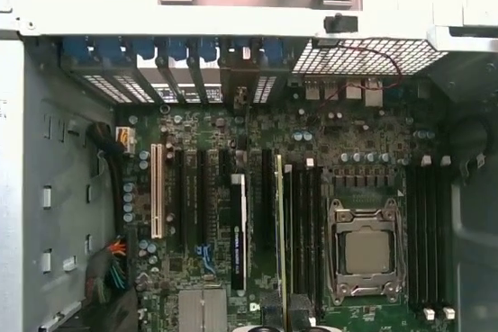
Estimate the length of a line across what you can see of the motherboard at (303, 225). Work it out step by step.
Real span ≈ 30.3 cm
Edges: (125, 233), (440, 219)
Span in the image = √((440 - 125)² + (233 - 219)²) = 315 px
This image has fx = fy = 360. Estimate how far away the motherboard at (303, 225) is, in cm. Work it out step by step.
Distance = focal length × real span / span in the image = 360 × 30.3 / 315 = 34.6 cm
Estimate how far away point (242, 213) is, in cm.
27.1
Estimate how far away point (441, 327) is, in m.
0.354
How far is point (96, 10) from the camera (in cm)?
18.8
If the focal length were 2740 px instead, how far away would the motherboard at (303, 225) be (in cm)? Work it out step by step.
Distance = focal length × real span / span in the image = 2740 × 30.3 / 315 = 263.6 cm
